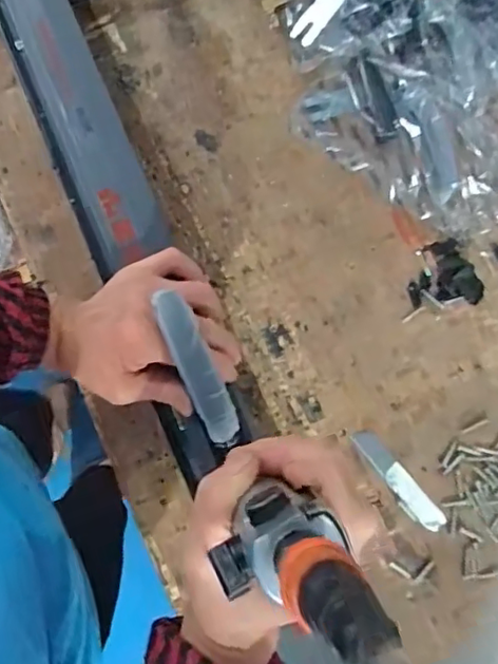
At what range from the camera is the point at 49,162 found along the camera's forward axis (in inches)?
21.87

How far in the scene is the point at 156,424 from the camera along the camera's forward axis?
21.01 inches

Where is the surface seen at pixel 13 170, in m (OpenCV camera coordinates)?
(-0.225, -0.154, 0.549)

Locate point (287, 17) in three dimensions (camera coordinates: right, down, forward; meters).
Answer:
(0.038, -0.311, 0.575)

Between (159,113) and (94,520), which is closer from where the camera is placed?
(159,113)

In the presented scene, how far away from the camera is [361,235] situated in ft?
1.848

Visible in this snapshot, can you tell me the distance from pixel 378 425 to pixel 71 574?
284 millimetres

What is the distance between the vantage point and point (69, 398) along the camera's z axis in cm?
128.8

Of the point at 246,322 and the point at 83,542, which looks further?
the point at 83,542

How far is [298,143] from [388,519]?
1.149ft

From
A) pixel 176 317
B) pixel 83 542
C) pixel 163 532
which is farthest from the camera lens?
pixel 83 542

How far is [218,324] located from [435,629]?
315 millimetres

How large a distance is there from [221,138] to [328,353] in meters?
0.226

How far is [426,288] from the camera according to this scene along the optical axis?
561 mm

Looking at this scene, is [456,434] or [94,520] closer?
[456,434]

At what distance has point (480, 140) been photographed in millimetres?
553

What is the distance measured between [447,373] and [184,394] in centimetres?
24.9

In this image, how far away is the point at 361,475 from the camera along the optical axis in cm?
54.9

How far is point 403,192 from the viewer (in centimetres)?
55.9

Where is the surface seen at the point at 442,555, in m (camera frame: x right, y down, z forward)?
(0.164, 0.189, 0.542)

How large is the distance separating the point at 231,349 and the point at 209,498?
0.619ft

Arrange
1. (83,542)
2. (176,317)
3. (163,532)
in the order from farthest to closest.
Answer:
(83,542) → (163,532) → (176,317)

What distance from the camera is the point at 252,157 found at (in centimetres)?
56.5
